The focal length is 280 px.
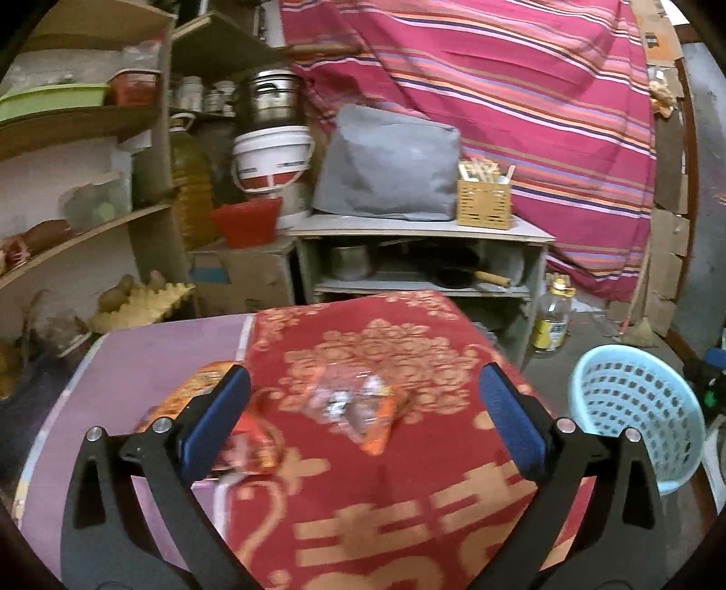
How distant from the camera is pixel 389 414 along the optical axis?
0.808ft

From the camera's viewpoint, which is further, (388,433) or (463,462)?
(388,433)

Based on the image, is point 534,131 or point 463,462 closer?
point 463,462

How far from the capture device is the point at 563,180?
888mm

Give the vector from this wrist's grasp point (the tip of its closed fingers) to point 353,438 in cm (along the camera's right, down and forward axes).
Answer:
(-0.9, 10.8, 11.2)

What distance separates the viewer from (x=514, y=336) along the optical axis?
899mm

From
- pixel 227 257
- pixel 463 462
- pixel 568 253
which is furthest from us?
pixel 568 253

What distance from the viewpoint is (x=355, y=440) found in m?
0.241

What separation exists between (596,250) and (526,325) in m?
0.678

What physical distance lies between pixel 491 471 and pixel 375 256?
81.1 cm

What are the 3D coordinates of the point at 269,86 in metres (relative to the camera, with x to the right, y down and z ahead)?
(-0.317, -0.689, 0.730)

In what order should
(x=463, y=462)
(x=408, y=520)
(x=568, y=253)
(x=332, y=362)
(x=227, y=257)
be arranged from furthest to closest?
(x=568, y=253) > (x=227, y=257) > (x=332, y=362) > (x=463, y=462) > (x=408, y=520)

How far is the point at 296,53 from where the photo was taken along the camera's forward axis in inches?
33.70

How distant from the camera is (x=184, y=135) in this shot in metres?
0.729

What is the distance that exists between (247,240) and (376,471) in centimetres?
72.9

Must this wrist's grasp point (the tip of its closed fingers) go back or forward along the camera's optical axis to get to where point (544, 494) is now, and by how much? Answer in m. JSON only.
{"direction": "back", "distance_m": 0.089}

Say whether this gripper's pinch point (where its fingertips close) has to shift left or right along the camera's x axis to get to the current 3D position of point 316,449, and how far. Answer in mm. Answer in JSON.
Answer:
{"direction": "left", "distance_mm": 45}

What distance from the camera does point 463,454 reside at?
0.701 ft

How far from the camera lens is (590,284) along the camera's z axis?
42.65 inches

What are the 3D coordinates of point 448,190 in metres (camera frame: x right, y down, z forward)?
(0.247, -0.288, 0.756)

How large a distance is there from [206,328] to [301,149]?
0.744m

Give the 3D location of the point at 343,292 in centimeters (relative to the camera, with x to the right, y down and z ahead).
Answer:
(-6.3, 0.9, 88.5)

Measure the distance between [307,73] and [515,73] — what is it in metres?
0.871

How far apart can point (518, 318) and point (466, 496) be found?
829mm

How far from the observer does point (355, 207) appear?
0.910m

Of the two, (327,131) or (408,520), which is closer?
(408,520)

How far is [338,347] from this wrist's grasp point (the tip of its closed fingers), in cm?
25.7
